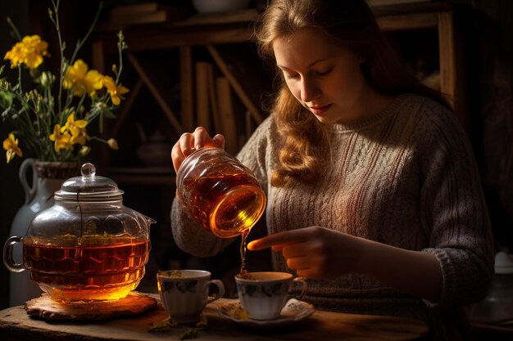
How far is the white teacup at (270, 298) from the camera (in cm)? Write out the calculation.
Edges: (236, 289), (306, 289)
Physical size ≈ 10.6 cm
Size in the image = 306 - 236 = 70 px
Focal length ≈ 760 px
Distance = focal length * physical size / size in the image = 760 * 10.6 / 70 = 115.1 cm
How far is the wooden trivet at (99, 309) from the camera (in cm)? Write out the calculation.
Edges: (24, 307), (157, 306)
Physical size ≈ 22.1 cm
Size in the image = sqrt((157 - 24)^2 + (307 - 306)^2) = 133 px
Distance = focal length * physical size / size in the image = 760 * 22.1 / 133 = 126.3 cm
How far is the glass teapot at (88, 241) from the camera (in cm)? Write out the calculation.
Edges: (110, 178), (17, 273)
Physical size ≈ 23.0 cm
Size in the image = sqrt((110 - 17)^2 + (273 - 178)^2) = 133 px
Distance = focal length * physical size / size in the image = 760 * 23.0 / 133 = 131.4 cm
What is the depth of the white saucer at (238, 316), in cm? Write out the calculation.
Edges: (219, 313), (314, 310)
Physical size ≈ 15.0 cm
Size in the image = sqrt((314 - 219)^2 + (313 - 310)^2) = 95 px
Distance = focal length * physical size / size in the image = 760 * 15.0 / 95 = 120.0 cm
